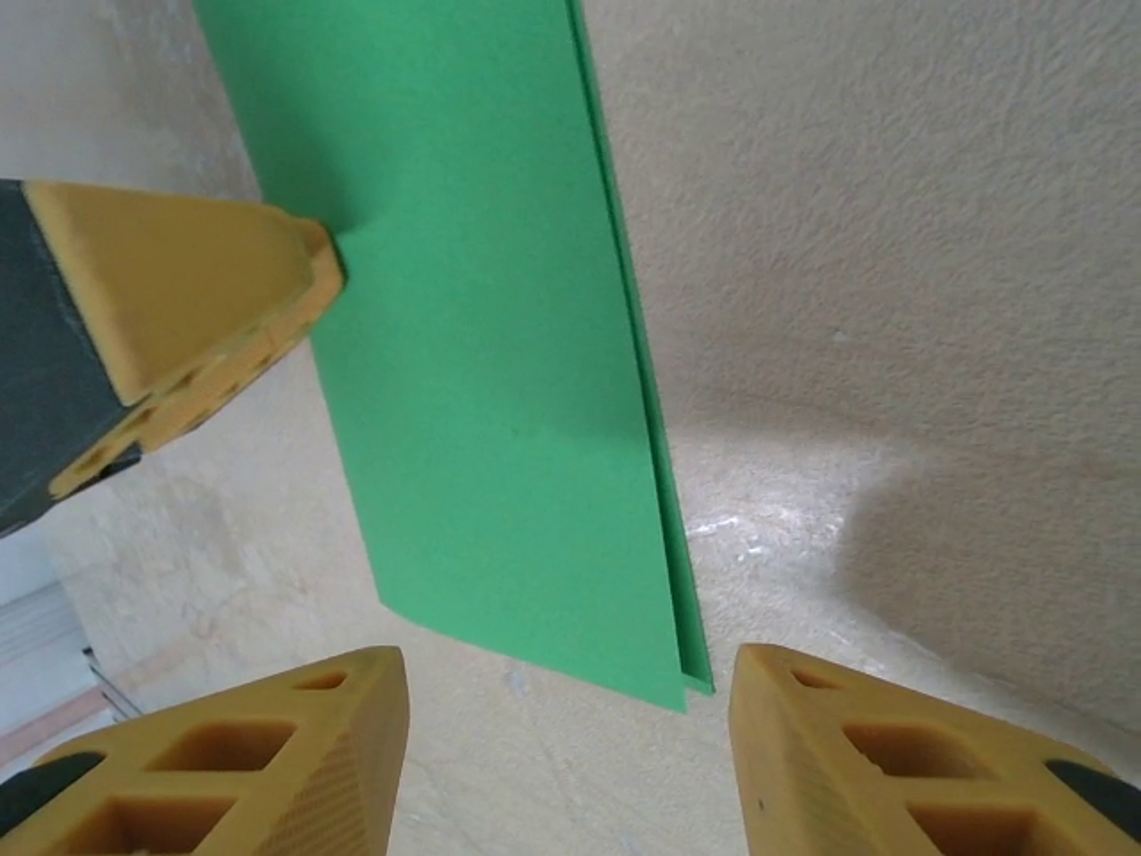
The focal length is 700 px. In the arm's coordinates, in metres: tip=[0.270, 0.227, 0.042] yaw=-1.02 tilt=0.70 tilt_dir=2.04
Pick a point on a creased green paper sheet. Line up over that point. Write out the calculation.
Creased green paper sheet: pixel (434, 129)
Where the gripper would land: (694, 570)
Gap right in the picture ≈ -0.055 m
Gap up in the picture ≈ 0.067 m
Picture right, in the arm's axes = (cos(yaw), sin(yaw)) = (cos(-1.02), sin(-1.02)) = (0.523, -0.852)
Picture up, in the arm's axes = (-sin(yaw), cos(yaw)) = (0.852, 0.523)
Move = gap right * picture right + gap up * picture up = -0.055 * (0.523, -0.852) + 0.067 * (0.852, 0.523) = (0.028, 0.082) m
Goal = tip + move = (0.270, 0.227) + (0.028, 0.082) = (0.298, 0.309) m
Distance to move = sqrt(0.028^2 + 0.082^2) = 0.087 m
Lined up before the move (within 0.02 m)? 0.087 >= 0.02, so no
